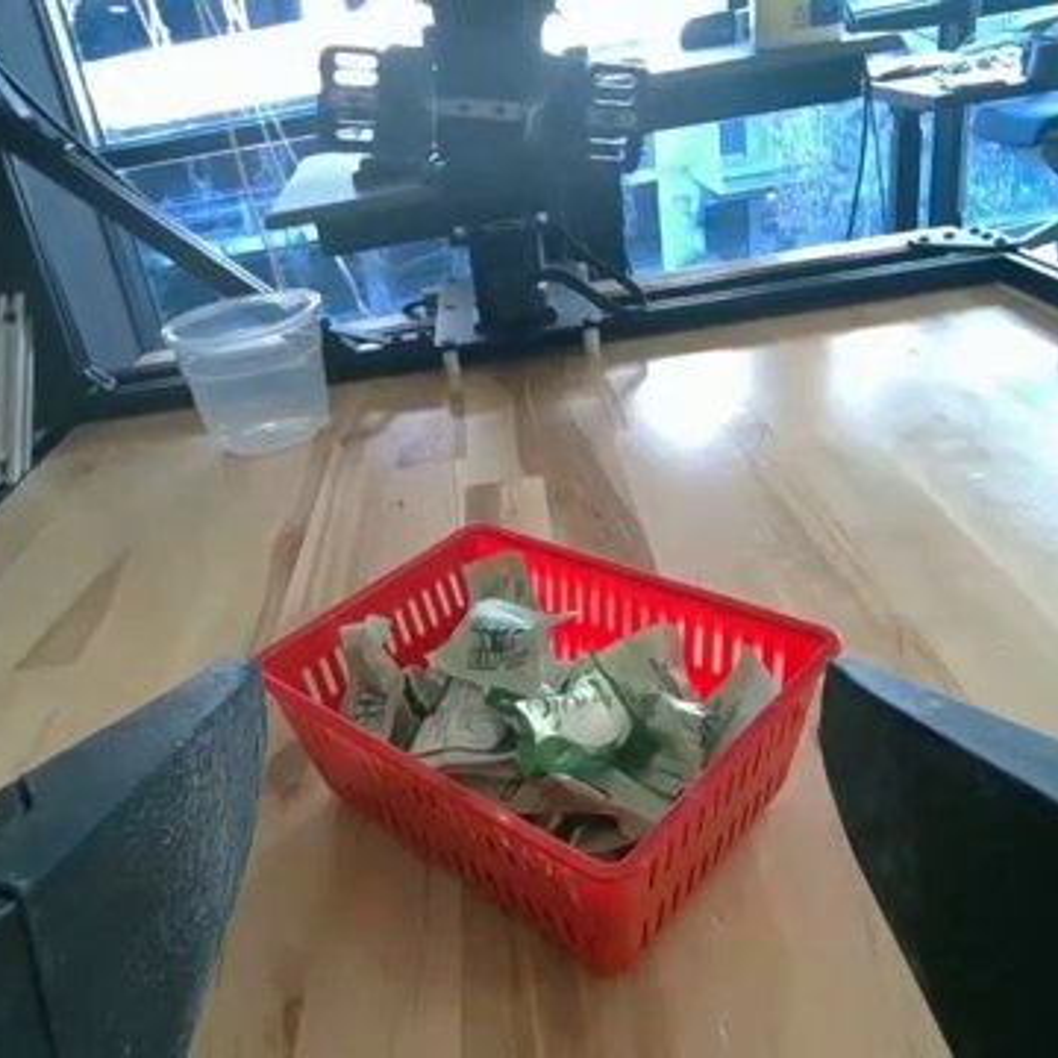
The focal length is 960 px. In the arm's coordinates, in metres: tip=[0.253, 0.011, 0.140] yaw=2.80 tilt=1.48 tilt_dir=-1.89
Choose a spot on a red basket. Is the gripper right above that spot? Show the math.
Red basket: at (603, 906)
Spot straight below the gripper: below the picture
Error right in the picture ≈ 0.001 m
Error up in the picture ≈ 0.077 m
Picture right, in the arm's axes = (cos(yaw), sin(yaw)) = (cos(2.80), sin(2.80)) = (-0.942, 0.335)
Picture up, in the arm's axes = (-sin(yaw), cos(yaw)) = (-0.335, -0.942)
Move = error right × picture right + error up × picture up = 0.001 × (-0.942, 0.335) + 0.077 × (-0.335, -0.942) = (-0.027, -0.072) m
Target = tip + move = (0.253, 0.011) + (-0.027, -0.072) = (0.226, -0.061) m
Distance to move = √((-0.027)² + (-0.072)²) = 0.077 m
Lined up (within 0.02 m)? 0.077 ≥ 0.02, so no
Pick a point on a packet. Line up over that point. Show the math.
Packet: at (498, 650)
Spot straight below the gripper: below the picture
Error right in the picture ≈ -0.021 m
Error up in the picture ≈ 0.191 m
Picture right, in the arm's axes = (cos(yaw), sin(yaw)) = (cos(2.80), sin(2.80)) = (-0.942, 0.335)
Picture up, in the arm's axes = (-sin(yaw), cos(yaw)) = (-0.335, -0.942)
Move = error right × picture right + error up × picture up = -0.021 × (-0.942, 0.335) + 0.191 × (-0.335, -0.942) = (-0.044, -0.187) m
Target = tip + move = (0.253, 0.011) + (-0.044, -0.187) = (0.209, -0.176) m
Distance to move = √((-0.044)² + (-0.187)²) = 0.192 m
Lined up before the move (within 0.02 m)? 0.192 ≥ 0.02, so no
